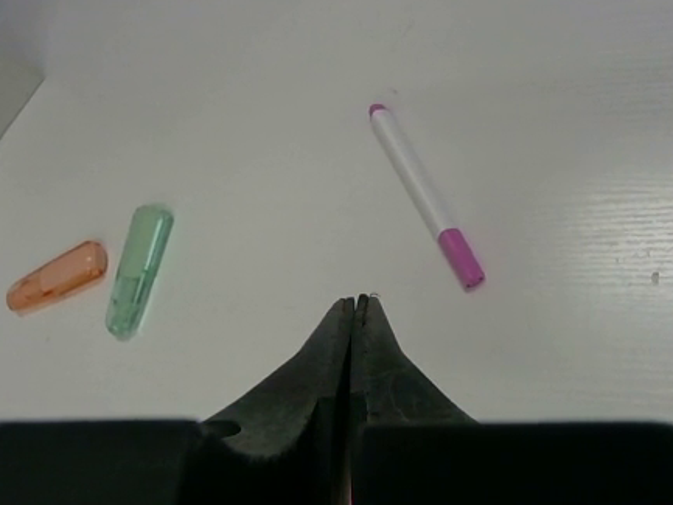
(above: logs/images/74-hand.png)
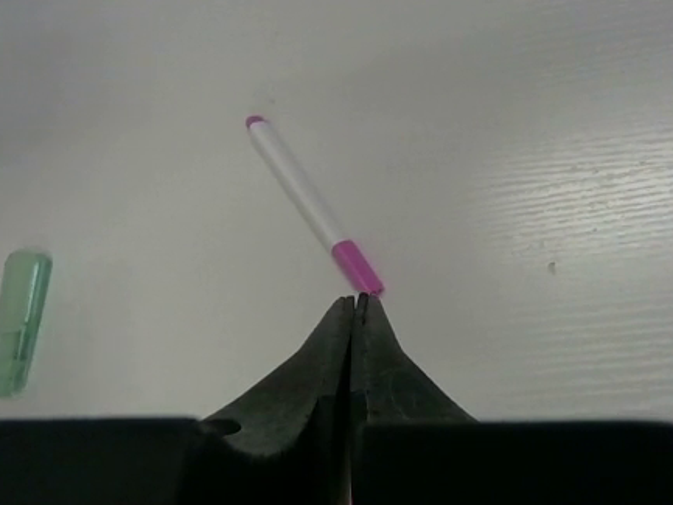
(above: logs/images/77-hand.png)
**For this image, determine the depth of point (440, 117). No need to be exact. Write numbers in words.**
Thirty centimetres

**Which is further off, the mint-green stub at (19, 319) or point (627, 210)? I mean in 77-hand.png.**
The mint-green stub at (19, 319)

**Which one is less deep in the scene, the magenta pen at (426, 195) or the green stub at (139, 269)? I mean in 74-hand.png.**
The magenta pen

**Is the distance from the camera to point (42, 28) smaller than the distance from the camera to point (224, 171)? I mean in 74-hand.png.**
No

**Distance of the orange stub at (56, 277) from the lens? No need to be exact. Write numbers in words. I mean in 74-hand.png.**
Forty-three centimetres

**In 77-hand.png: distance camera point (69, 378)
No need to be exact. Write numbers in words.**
Thirty-six centimetres

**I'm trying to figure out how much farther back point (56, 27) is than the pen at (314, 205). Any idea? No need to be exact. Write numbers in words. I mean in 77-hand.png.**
Eleven centimetres

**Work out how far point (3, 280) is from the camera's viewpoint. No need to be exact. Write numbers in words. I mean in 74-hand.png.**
Forty-seven centimetres

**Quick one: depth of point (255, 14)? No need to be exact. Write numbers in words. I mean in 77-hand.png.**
Thirty-six centimetres

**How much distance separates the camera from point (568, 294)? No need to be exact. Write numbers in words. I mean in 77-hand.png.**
Twenty-six centimetres

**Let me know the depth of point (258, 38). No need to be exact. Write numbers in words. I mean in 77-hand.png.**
Thirty-six centimetres

